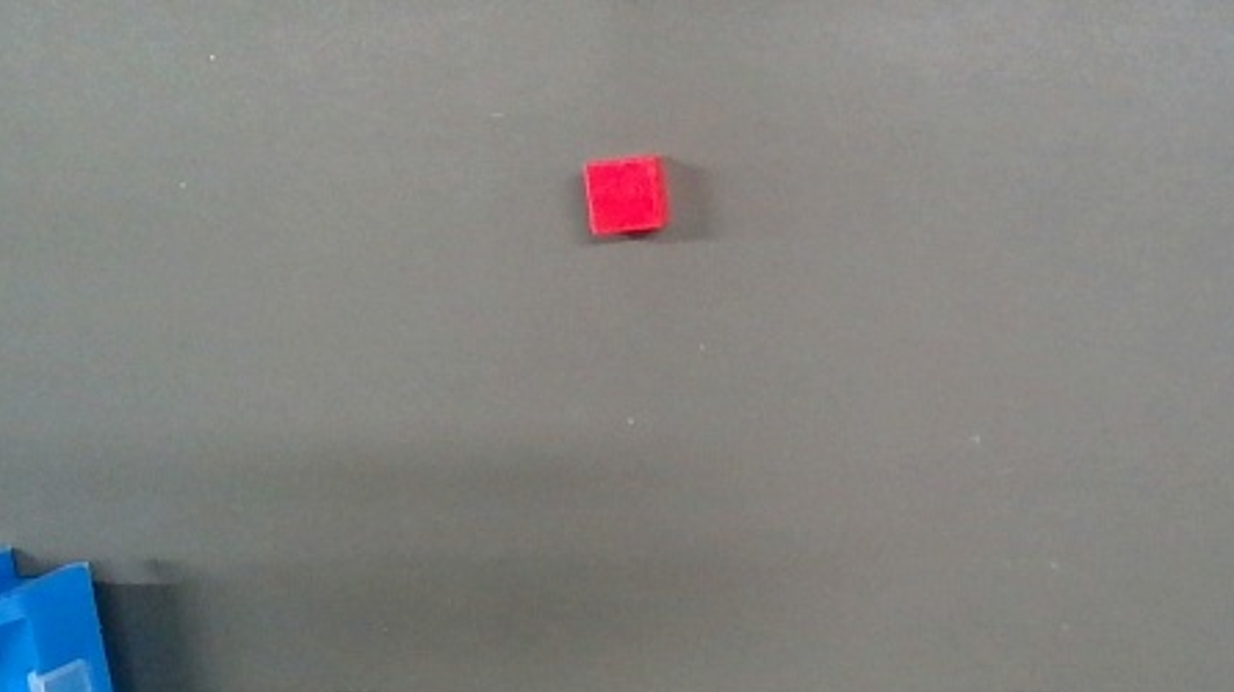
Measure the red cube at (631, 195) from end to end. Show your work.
Physical size ≈ 4.1 cm
Opposite edges: (587, 200), (664, 192)
Size in the image = √((664 - 587)² + (200 - 192)²) = 77 px
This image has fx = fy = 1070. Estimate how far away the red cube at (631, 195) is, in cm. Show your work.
Distance from the camera = focal length × physical size / size in the image = 1070 × 4.1 / 77 = 57.0 cm
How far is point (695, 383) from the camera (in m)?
0.589
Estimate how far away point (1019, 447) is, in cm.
59.3
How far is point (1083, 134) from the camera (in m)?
0.564
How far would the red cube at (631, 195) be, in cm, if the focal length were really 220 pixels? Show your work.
Distance from the camera = focal length × physical size / size in the image = 220 × 4.1 / 77 = 11.7 cm
